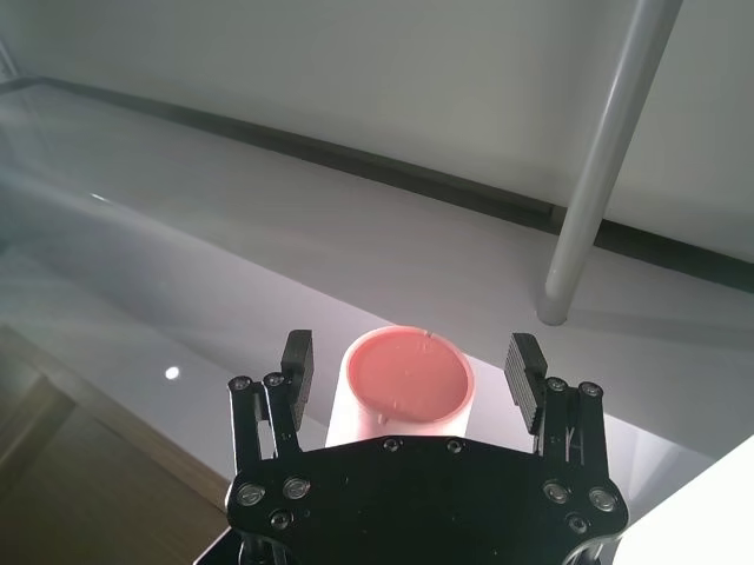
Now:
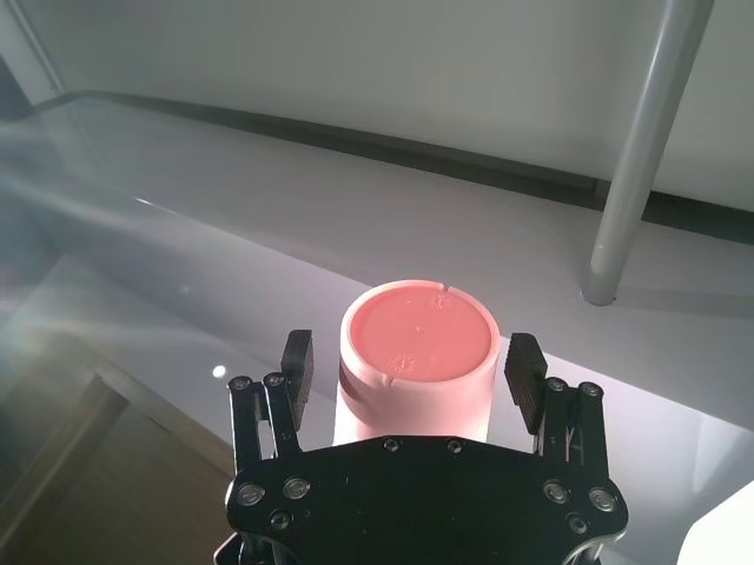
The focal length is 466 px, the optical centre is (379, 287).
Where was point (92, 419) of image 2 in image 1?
[36, 421]
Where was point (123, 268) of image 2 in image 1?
[78, 265]
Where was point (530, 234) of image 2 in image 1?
[491, 254]
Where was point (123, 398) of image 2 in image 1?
[71, 400]
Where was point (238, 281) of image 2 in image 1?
[202, 286]
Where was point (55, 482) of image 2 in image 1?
out of view
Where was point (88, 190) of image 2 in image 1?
[46, 183]
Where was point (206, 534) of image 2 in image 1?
[157, 541]
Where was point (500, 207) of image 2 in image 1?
[463, 226]
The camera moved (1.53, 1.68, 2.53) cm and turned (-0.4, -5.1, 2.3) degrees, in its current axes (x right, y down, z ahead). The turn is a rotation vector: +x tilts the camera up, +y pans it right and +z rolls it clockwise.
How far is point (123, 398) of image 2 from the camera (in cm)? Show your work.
Same point in image 1: (71, 400)
Lens distortion: small
Without the rotation = (71, 400) rotated by (0.4, 5.1, -2.3) degrees = (132, 402)
Parallax in x = 132 - 123 = 9 px, too small to triangulate
Depth ~ 155.7 cm
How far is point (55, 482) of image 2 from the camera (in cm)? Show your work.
Same point in image 1: out of view, so can't triangulate
Depth ~ 141.4 cm
